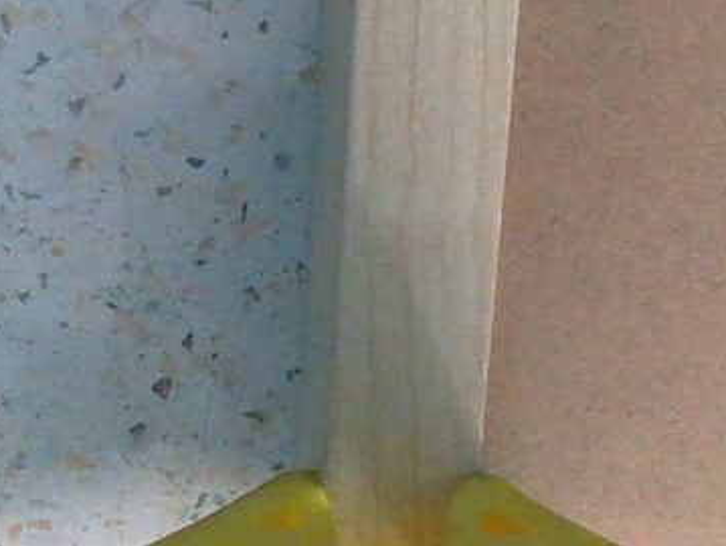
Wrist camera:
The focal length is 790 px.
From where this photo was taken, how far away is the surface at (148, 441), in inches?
Maybe 4.3in.
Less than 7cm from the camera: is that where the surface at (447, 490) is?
No.
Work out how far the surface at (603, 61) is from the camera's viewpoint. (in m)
The camera is 0.113m from the surface at (603, 61).
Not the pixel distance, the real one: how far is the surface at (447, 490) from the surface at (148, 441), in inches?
It's about 1.6in.
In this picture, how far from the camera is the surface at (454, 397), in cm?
Looks like 10.8cm.
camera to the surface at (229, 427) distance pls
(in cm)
I'd estimate 11.0cm.
